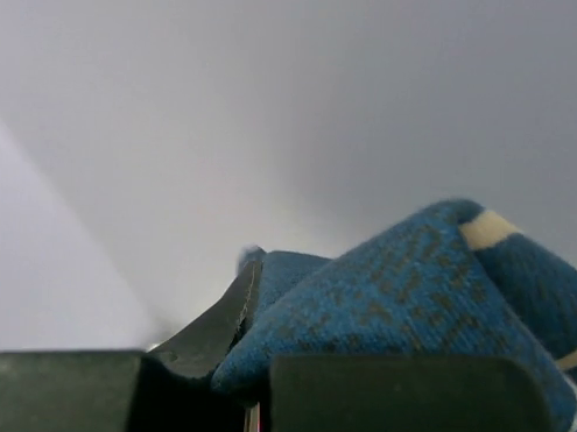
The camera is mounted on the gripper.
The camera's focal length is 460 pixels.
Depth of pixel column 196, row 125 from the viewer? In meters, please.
0.451
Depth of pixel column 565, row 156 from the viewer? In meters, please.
0.270
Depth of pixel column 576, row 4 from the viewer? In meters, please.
0.221
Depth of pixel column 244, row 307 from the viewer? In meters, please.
0.100
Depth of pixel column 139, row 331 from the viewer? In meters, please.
0.924
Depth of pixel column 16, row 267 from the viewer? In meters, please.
0.757
